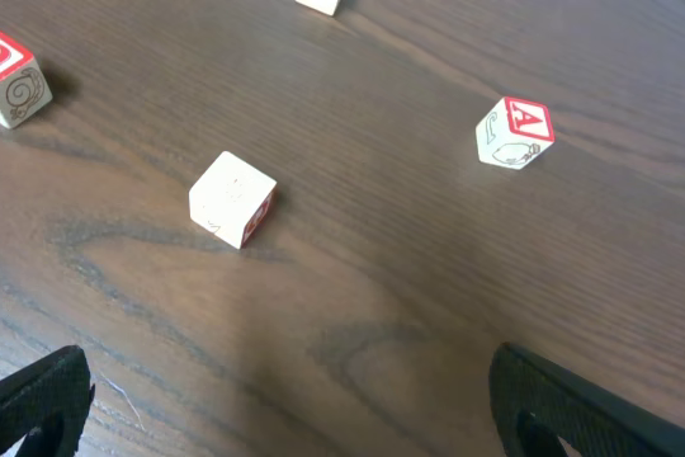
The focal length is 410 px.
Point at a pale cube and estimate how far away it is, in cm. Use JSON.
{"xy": [513, 132], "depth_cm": 23.9}
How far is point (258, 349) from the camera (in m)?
0.189
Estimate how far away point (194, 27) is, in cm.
27.0
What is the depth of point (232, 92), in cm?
25.2
